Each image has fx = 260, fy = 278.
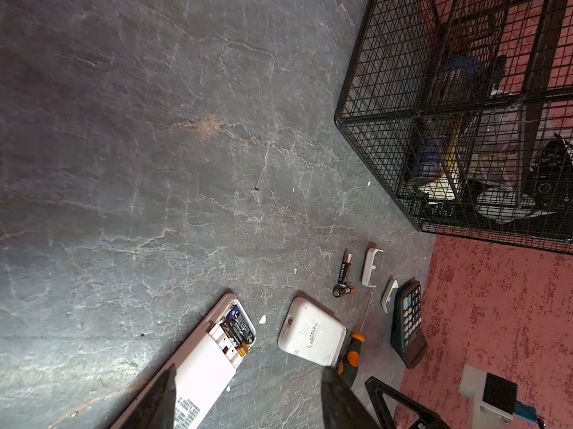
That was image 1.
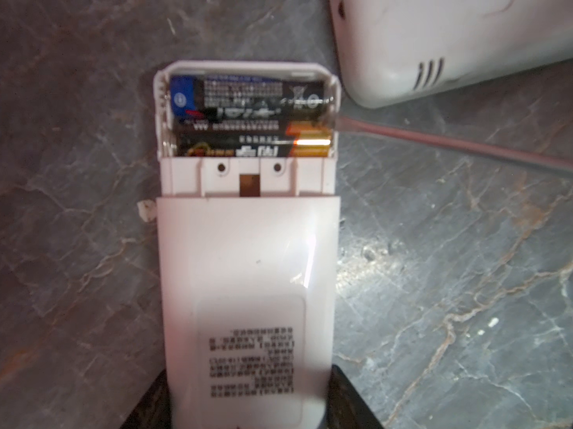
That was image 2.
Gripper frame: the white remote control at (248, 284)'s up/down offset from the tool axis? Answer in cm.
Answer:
4.1 up
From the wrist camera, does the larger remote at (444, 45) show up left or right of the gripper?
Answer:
right
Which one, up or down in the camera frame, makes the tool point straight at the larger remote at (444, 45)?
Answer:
up
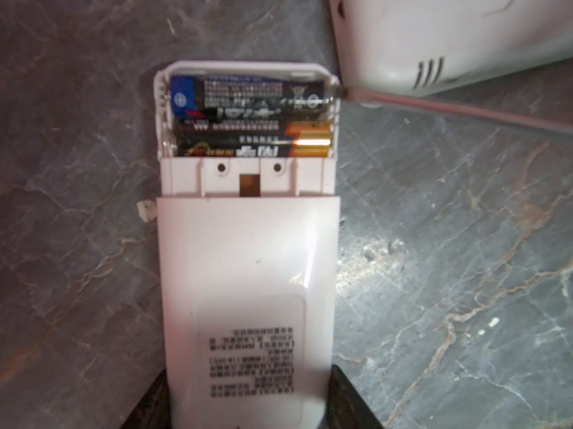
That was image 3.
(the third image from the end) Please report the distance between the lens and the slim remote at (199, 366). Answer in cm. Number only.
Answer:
18.6
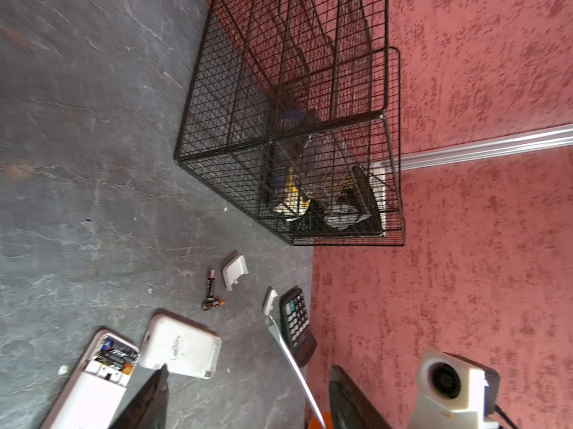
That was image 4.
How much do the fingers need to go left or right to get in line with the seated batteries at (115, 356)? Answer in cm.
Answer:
12.8 to the left
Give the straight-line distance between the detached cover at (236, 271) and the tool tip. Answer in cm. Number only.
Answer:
36.0
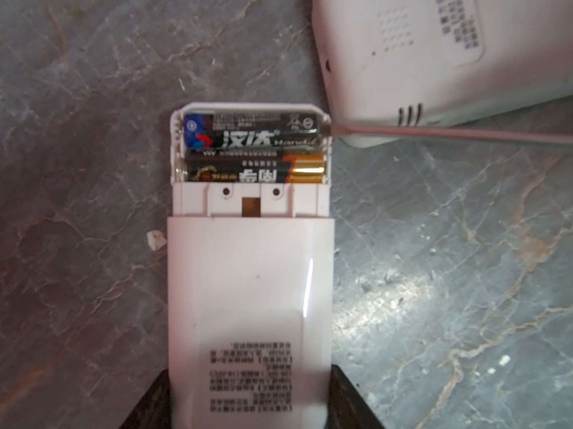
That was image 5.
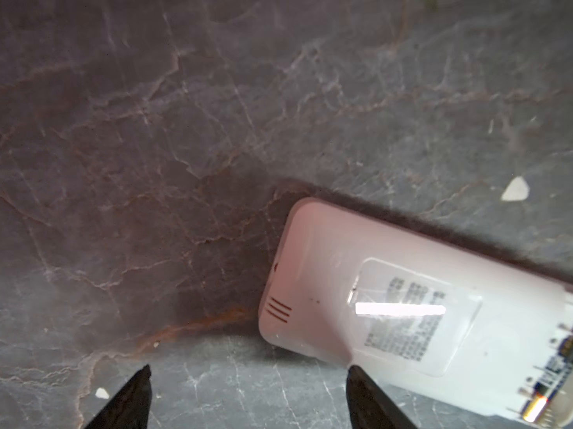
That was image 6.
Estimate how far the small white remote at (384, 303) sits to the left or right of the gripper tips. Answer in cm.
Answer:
4.8 to the right
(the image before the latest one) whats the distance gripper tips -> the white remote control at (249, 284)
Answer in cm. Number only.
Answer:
3.9
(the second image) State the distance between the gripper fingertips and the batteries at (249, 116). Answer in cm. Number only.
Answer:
8.4
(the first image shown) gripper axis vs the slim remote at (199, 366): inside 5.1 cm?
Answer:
nope
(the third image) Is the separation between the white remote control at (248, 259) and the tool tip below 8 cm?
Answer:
yep
